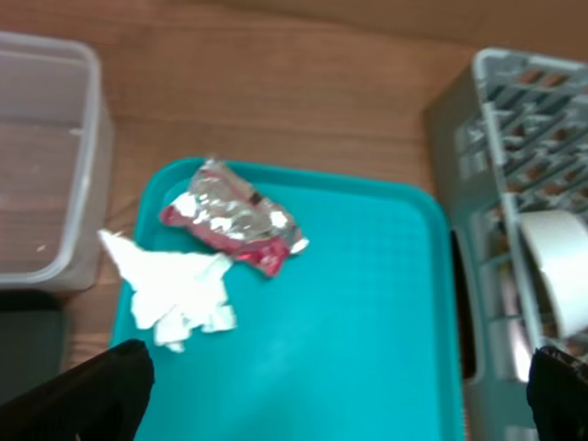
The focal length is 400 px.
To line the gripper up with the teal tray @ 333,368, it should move 0.007 metres to the left and 0.206 metres down.
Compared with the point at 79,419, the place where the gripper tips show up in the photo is higher.
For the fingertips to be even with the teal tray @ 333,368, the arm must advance 0.195 metres.
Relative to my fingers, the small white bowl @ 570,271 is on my right.
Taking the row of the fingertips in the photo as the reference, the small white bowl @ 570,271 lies above it.
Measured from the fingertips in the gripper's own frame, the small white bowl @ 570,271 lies 0.177 metres to the right, 0.097 metres down and 0.187 metres forward.
